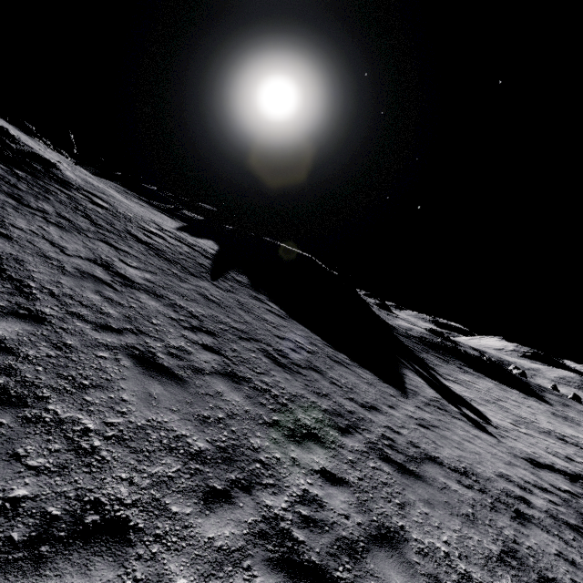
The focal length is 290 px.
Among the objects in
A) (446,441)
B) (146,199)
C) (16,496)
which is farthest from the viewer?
(146,199)

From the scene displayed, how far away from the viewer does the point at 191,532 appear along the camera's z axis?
10.7ft

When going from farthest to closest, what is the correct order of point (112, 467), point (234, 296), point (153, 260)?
point (234, 296), point (153, 260), point (112, 467)

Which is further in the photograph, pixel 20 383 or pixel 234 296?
pixel 234 296

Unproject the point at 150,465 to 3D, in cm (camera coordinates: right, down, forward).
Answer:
(-182, 225, 378)

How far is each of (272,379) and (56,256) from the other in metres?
6.89

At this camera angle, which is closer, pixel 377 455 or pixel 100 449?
pixel 100 449

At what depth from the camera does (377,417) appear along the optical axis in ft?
29.5

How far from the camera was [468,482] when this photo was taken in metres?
7.59

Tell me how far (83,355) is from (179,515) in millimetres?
3177

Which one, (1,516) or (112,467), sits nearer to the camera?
(1,516)

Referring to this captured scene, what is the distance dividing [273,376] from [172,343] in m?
2.80

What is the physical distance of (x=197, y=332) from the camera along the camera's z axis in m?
8.14

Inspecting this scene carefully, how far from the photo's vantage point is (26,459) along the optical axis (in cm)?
312

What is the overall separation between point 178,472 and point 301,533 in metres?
1.82

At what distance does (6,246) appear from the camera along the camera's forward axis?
23.6 ft

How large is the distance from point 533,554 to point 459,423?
280 inches

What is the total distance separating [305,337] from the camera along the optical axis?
13.6 metres

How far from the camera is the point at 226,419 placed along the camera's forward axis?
5.35 meters

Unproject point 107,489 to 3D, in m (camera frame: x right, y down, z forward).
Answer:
(-2.05, 2.21, 3.24)

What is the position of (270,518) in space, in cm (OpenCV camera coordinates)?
(-29, 303, 389)

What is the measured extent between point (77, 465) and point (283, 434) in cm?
349

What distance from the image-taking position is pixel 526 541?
6.21m
